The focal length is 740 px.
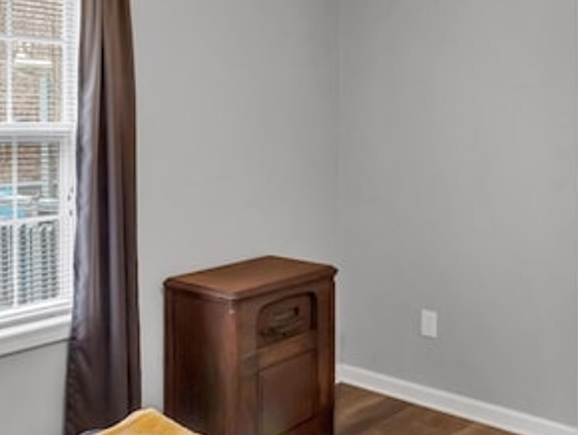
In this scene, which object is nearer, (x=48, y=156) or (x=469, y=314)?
(x=48, y=156)

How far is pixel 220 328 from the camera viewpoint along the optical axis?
118 inches

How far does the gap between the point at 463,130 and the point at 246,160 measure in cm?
106

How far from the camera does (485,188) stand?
351 cm

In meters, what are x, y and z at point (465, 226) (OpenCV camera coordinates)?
(0.85, 0.03, 3.60)

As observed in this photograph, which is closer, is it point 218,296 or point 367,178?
point 218,296

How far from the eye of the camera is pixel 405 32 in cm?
368

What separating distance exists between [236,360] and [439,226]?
131 centimetres

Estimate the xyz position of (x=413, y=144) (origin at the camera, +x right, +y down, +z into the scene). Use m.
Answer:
(0.63, -0.38, 3.74)

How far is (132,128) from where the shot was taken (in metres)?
2.85

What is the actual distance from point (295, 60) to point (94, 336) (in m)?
1.70

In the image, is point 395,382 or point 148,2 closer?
point 148,2

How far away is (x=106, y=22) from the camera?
272cm

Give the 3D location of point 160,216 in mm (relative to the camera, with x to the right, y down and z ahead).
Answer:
(-541, -11, 3127)

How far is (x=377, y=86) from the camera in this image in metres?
3.84

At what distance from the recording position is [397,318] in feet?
12.9

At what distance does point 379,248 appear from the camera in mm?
3953

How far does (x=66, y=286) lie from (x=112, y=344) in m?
0.30

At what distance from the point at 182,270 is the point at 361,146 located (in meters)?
1.27

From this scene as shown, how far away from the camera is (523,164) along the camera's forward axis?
337 centimetres

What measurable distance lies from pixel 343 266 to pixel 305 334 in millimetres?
897
